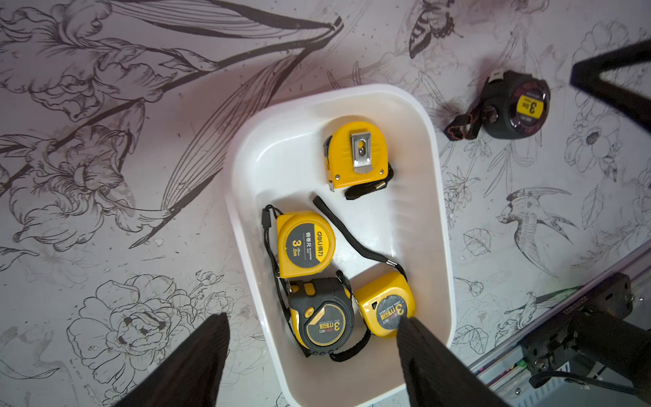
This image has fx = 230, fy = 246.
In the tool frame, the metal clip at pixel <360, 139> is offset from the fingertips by 4.0 cm to the right, 4.1 cm up and 14.2 cm forward.
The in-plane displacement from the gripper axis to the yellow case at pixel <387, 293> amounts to 7.4 cm to the right and 9.8 cm down.
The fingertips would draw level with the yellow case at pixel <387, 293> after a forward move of 10.6 cm.
